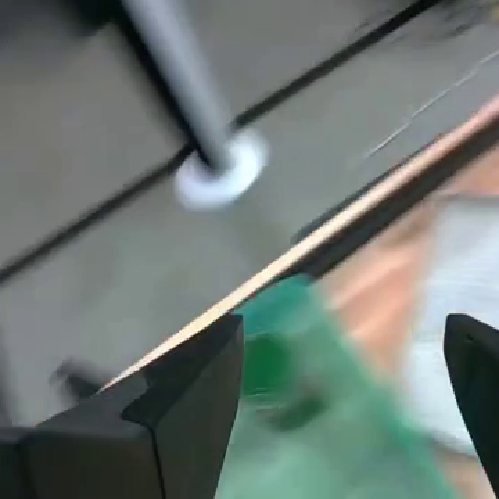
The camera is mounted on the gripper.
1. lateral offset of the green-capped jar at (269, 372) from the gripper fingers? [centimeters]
Left 3.1 centimeters.
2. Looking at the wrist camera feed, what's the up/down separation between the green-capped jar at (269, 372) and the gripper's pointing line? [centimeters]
Down 9.9 centimeters.
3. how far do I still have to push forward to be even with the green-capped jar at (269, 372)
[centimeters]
12.6 centimeters.
